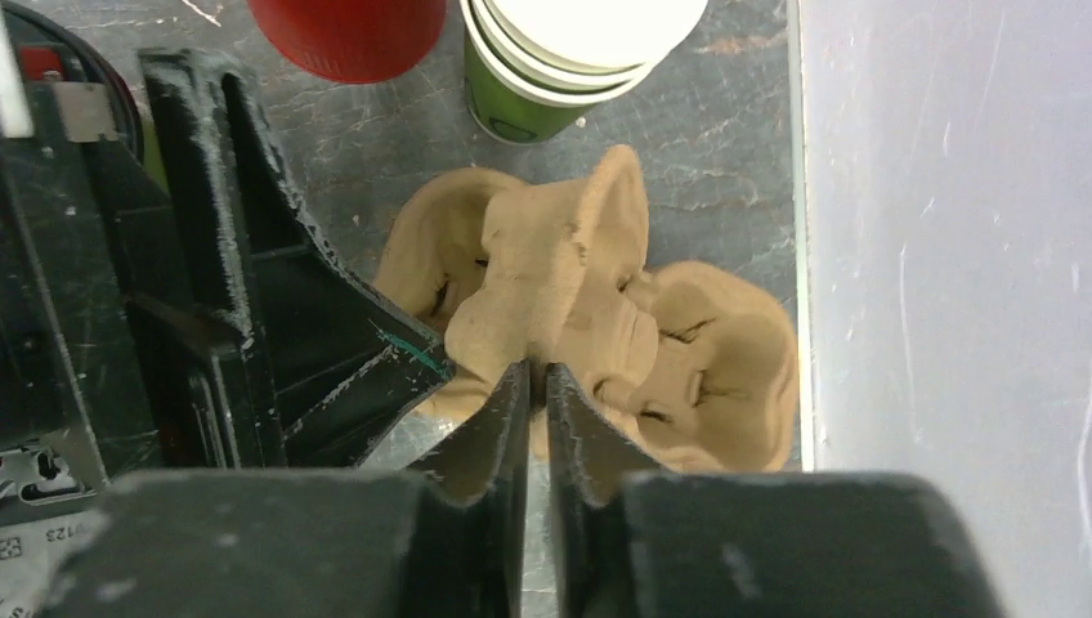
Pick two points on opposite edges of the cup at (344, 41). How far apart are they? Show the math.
Real size ≈ 8.4 cm
Opposite edges: (271, 41), (435, 41)
Apparent size = 435 - 271 = 164 px
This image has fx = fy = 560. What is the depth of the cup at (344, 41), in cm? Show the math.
Distance from the camera = focal length * real size / apparent size = 560 * 8.4 / 164 = 28.7 cm
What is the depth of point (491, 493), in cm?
7.0
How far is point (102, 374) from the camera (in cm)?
10.0
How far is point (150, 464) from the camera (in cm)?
10.9
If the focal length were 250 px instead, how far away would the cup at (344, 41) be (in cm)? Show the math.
Distance from the camera = focal length * real size / apparent size = 250 * 8.4 / 164 = 12.8 cm
